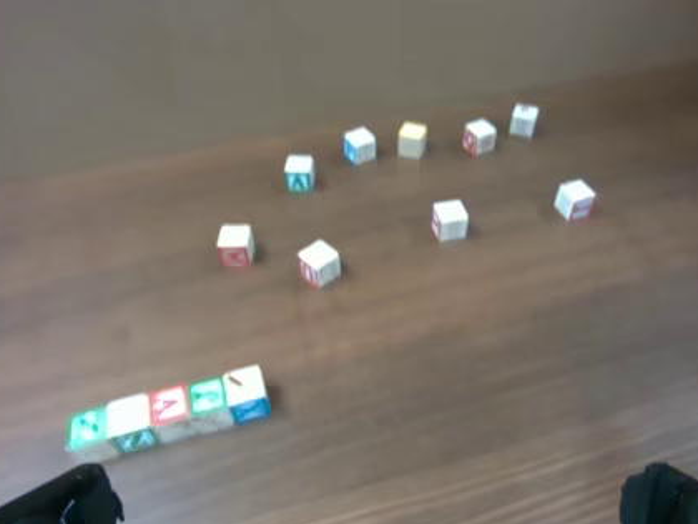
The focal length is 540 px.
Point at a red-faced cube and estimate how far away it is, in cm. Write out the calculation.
Pixel: (235, 233)
Endpoints: (235, 225), (235, 266)
Apparent span = 266 - 225 = 41 px
Real span ≈ 4.2 cm
Distance = focal length · real span / apparent span = 540 · 4.2 / 41 = 55.3 cm
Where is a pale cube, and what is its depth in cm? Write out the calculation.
Pixel: (319, 258)
Endpoints: (307, 246), (331, 282)
Apparent span = √((331 - 307)² + (282 - 246)²) = 43 px
Real span ≈ 4.2 cm
Distance = focal length · real span / apparent span = 540 · 4.2 / 43 = 52.7 cm
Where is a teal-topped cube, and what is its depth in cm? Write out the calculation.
Pixel: (90, 448)
Endpoints: (67, 444), (107, 432)
Apparent span = √((107 - 67)² + (444 - 432)²) = 42 px
Real span ≈ 3.0 cm
Distance = focal length · real span / apparent span = 540 · 3.0 / 42 = 38.6 cm
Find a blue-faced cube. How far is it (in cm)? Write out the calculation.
Pixel: (241, 381)
Endpoints: (240, 370), (252, 420)
Apparent span = √((252 - 240)² + (420 - 370)²) = 51 px
Real span ≈ 4.2 cm
Distance = focal length · real span / apparent span = 540 · 4.2 / 51 = 44.5 cm
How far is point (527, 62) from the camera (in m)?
0.764
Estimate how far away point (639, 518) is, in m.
0.096
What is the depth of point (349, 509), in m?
0.397
